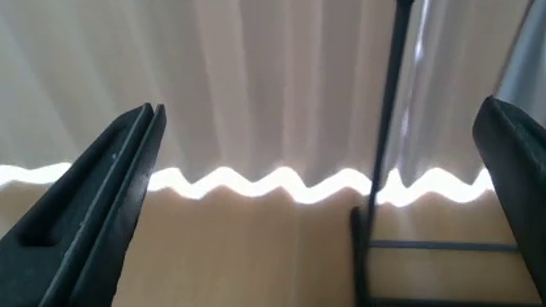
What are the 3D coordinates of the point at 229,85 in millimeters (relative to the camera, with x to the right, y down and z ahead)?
(-111, -173, 1080)

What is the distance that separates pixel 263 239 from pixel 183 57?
54.7 centimetres

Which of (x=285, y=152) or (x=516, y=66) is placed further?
(x=285, y=152)

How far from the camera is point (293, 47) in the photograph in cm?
99.2

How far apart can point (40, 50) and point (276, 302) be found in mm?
848

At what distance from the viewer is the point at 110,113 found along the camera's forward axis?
1.169m

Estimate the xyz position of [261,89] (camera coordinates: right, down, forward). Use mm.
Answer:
(-28, -164, 1085)

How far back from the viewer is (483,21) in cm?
88.1

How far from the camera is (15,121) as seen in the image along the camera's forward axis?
4.026ft

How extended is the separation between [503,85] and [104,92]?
964 mm

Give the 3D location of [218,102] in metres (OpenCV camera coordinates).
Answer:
(-0.143, -0.135, 1.127)

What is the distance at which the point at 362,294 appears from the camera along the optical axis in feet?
3.480

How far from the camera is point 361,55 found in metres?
0.998

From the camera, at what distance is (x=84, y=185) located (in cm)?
11.4

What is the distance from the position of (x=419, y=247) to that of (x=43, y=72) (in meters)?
1.072

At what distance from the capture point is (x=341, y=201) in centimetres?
128.6

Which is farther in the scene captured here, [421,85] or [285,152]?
[285,152]

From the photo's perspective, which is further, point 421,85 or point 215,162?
point 215,162

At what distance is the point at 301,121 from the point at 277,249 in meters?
0.362

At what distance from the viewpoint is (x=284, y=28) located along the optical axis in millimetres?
957

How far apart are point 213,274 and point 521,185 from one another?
111.0cm
